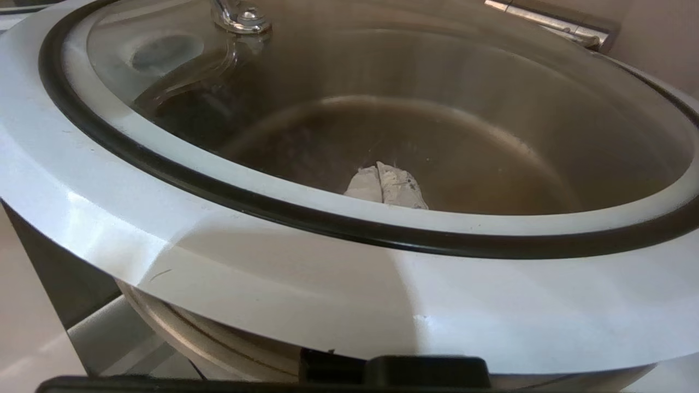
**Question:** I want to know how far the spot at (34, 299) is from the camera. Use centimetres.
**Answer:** 26.0

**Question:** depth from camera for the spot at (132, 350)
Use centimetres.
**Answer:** 23.8

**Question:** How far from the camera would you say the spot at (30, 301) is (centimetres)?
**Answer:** 25.9

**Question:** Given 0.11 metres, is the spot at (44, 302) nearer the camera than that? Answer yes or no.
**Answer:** no

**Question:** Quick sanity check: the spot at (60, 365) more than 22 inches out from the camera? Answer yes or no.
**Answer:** no

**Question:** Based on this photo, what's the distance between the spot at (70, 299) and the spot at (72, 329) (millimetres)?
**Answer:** 27

